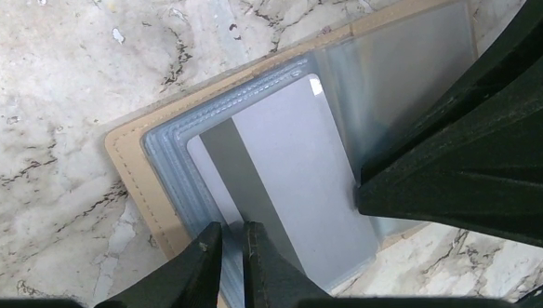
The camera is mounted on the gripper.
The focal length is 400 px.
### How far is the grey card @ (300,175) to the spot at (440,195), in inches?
Around 2.0in.

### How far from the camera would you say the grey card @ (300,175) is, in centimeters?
Somewhere near 15.7cm.

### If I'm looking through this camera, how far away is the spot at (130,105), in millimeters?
Its depth is about 139mm.

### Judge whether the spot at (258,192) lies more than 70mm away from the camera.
yes

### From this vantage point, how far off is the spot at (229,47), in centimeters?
Roughly 14.8cm from the viewpoint.

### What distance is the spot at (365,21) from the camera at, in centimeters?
Roughly 16.7cm.

